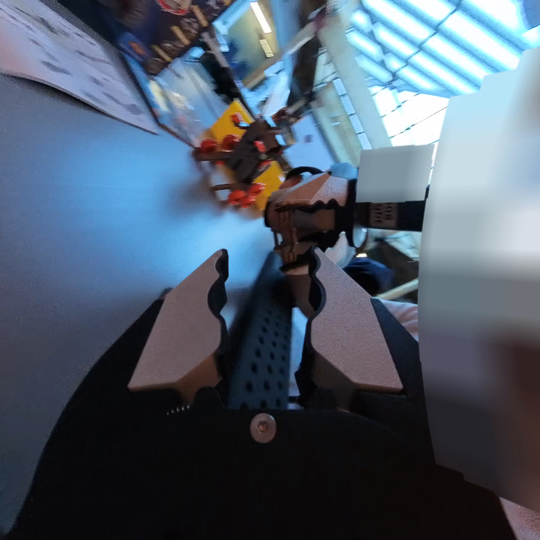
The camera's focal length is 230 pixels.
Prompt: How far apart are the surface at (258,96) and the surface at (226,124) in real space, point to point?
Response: 208.5 in.

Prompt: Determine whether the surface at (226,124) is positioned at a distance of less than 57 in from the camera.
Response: Yes.

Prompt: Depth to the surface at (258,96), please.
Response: 188.4 in.

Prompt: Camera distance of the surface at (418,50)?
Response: 196.0 in.

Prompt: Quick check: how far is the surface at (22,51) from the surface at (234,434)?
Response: 11.9 in.

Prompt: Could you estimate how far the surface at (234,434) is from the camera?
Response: 1.9 in.

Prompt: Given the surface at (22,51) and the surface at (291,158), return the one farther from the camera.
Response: The surface at (291,158).

